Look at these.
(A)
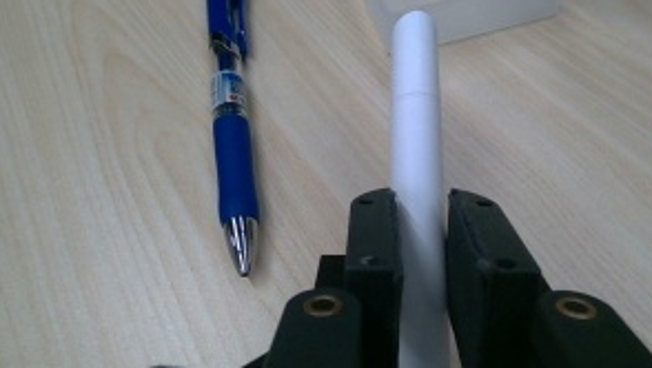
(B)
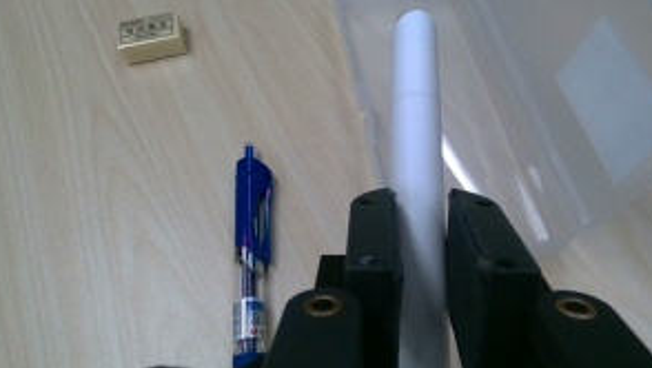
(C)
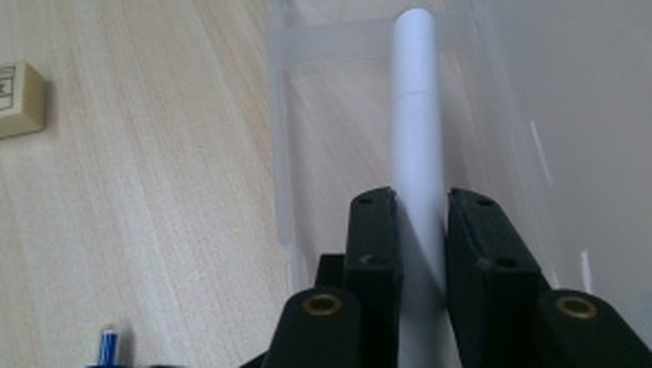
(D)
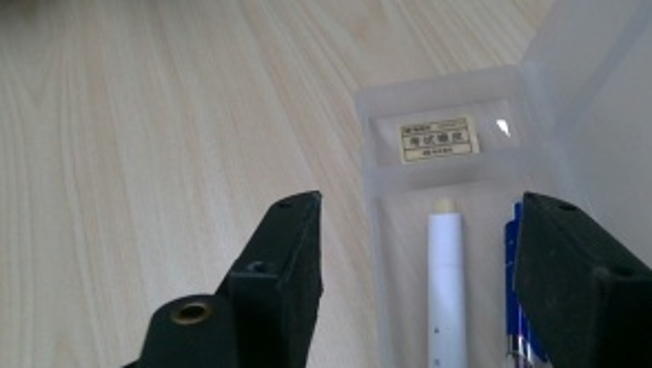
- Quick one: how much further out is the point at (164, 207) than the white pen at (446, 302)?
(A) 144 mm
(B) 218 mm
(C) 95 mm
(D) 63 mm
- D
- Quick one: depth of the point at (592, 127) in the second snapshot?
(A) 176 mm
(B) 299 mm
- A
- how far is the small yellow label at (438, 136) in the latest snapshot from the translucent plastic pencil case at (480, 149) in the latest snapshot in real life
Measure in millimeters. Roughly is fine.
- 19 mm.
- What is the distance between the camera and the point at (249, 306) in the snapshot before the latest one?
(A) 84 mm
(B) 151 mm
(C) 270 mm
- B
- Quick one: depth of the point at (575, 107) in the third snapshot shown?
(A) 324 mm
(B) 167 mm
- B
